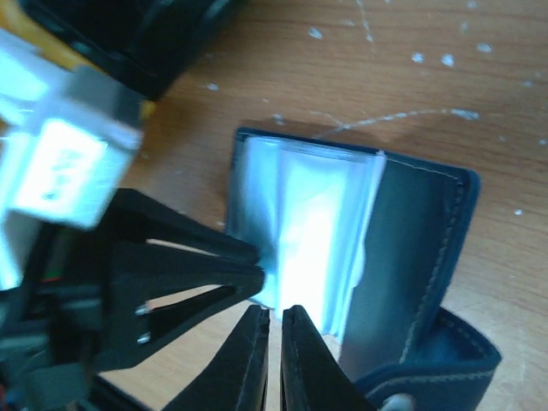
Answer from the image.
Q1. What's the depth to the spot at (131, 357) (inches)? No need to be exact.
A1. 6 in from the camera.

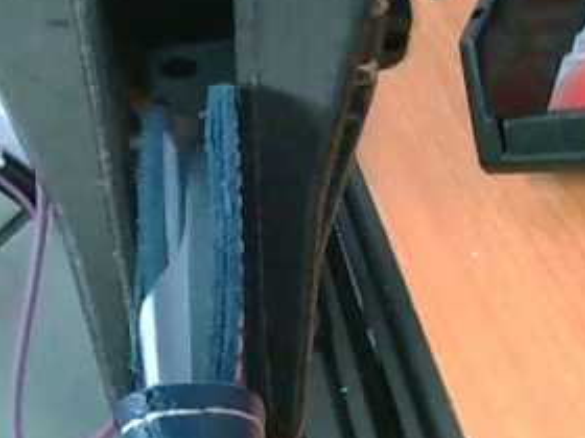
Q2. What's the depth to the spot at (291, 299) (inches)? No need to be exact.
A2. 4 in from the camera.

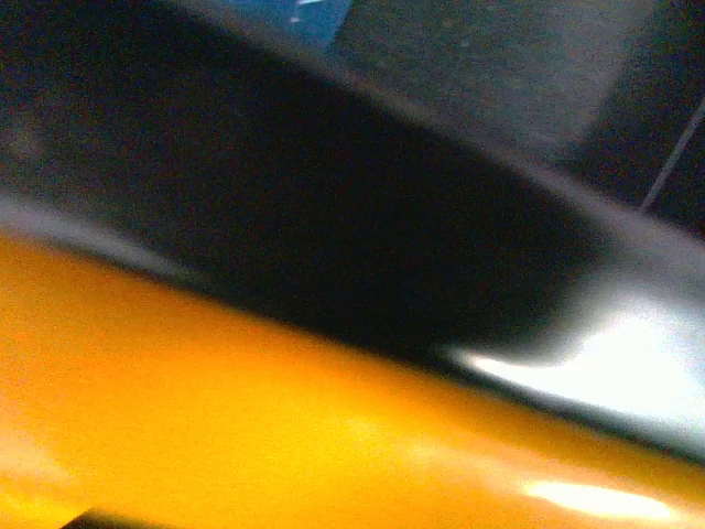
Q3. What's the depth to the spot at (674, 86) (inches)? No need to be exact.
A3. 4 in from the camera.

